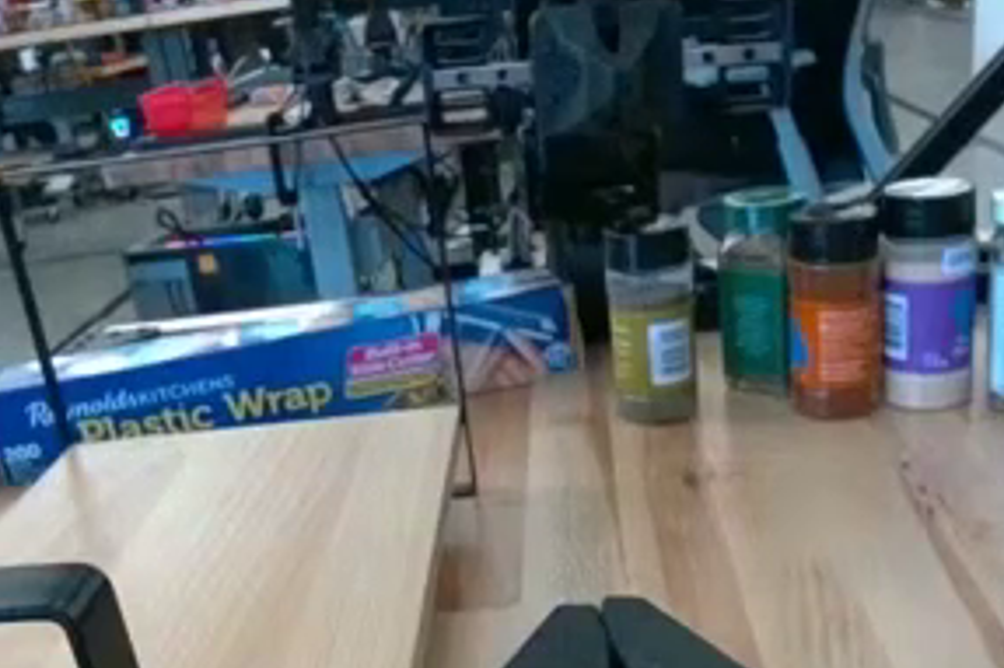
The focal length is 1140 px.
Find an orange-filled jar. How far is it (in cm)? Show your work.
Location: (830, 232)
Edge pixels: (832, 207), (839, 417)
Size in pixels = sqrt((839 - 832)**2 + (417 - 207)**2) = 210 px
True size ~ 10.8 cm
Distance from the camera = focal length * true size / size in pixels = 1140 * 10.8 / 210 = 58.6 cm
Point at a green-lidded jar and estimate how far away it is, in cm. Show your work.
Location: (753, 285)
Edge pixels: (748, 388), (763, 189)
Size in pixels = sqrt((763 - 748)**2 + (388 - 189)**2) = 200 px
True size ~ 11.0 cm
Distance from the camera = focal length * true size / size in pixels = 1140 * 11.0 / 200 = 62.7 cm
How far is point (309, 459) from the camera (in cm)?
50.9
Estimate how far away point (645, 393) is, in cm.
61.1
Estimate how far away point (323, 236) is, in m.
2.281
